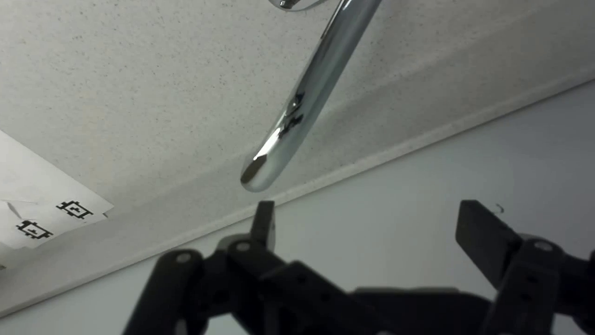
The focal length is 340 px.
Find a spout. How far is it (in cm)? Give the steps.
Location: (297, 111)
Endpoints: (296, 84), (326, 102)
Apparent size = √((326 − 296)² + (102 − 84)²) = 35 px
Real size ≈ 2.4 cm
Distance from the camera = focal length × real size ÷ apparent size = 340 × 2.4 ÷ 35 = 23.3 cm
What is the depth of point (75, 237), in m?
0.541
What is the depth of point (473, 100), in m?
0.281
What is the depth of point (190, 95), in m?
0.375
